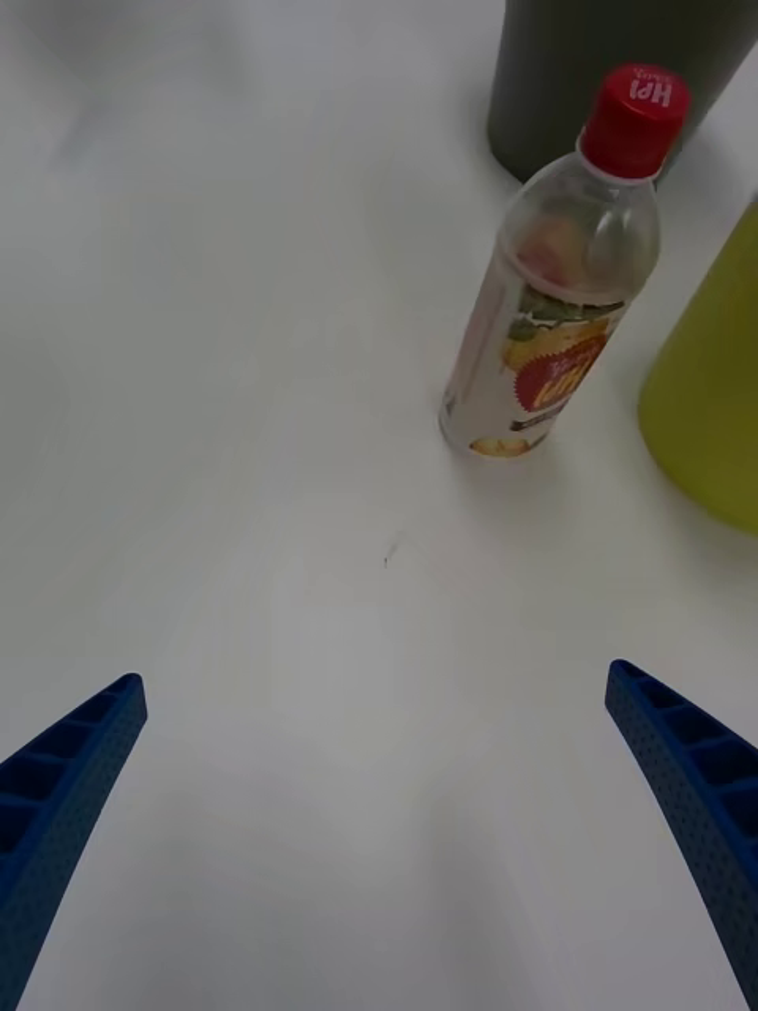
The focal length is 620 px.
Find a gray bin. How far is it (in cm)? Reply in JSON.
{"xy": [553, 79], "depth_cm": 42.1}
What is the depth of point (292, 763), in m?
0.29
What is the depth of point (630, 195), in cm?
22.8
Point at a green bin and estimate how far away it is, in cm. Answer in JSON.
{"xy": [709, 411], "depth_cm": 33.9}
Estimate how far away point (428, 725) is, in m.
0.31
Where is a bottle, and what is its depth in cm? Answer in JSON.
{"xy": [545, 300], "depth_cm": 26.1}
